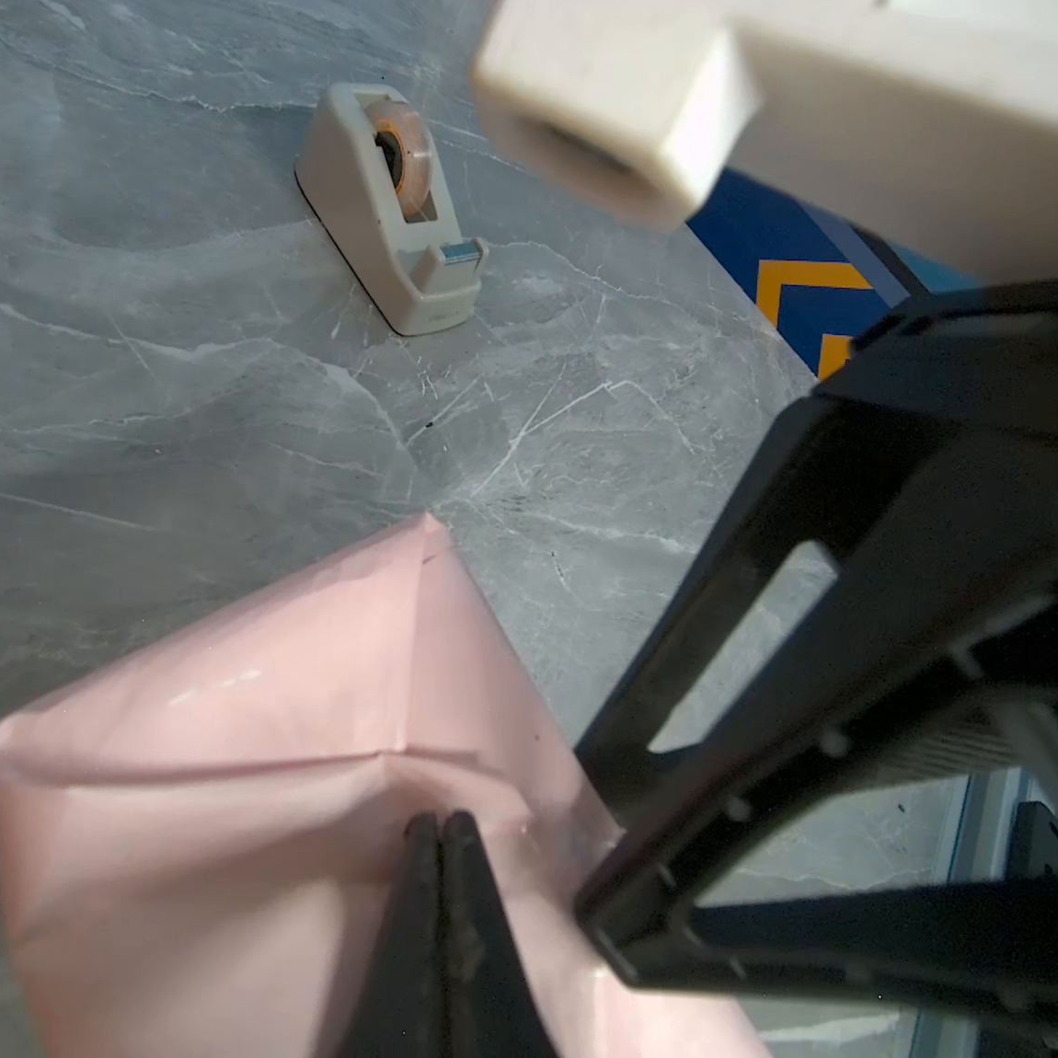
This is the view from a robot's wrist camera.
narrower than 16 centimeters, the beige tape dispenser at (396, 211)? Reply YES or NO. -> YES
